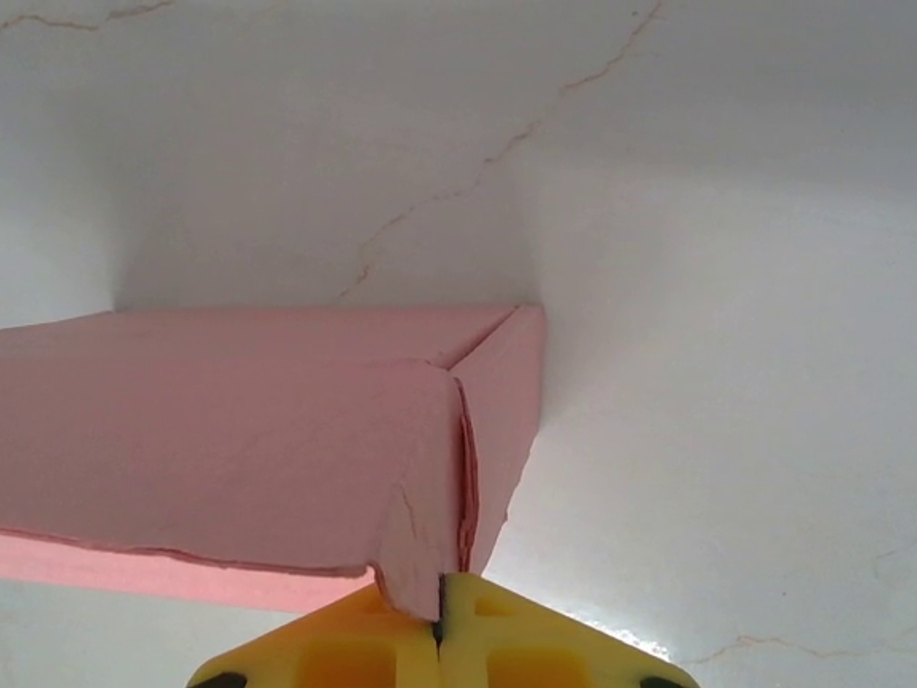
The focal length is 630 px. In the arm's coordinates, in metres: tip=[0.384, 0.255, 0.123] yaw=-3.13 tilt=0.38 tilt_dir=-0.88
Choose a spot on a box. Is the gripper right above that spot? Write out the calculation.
Box: pixel (198, 430)
Where the gripper would land: (464, 560)
Offset right in the picture ≈ -0.038 m
Offset up in the picture ≈ 0.025 m
Picture right, in the arm's axes = (cos(yaw), sin(yaw)) = (cos(-3.13), sin(-3.13)) = (-1.000, -0.012)
Picture up, in the arm's axes = (-sin(yaw), cos(yaw)) = (0.012, -1.000)
Move = offset right × picture right + offset up × picture up = -0.038 × (-1.000, -0.012) + 0.025 × (0.012, -1.000) = (0.038, -0.025) m
New position = tip + move = (0.384, 0.255) + (0.038, -0.025) = (0.422, 0.230) m
Length of the move = √(0.038² + (-0.025)²) = 0.045 m
Lined up (within 0.02 m)? 0.045 ≥ 0.02, so no
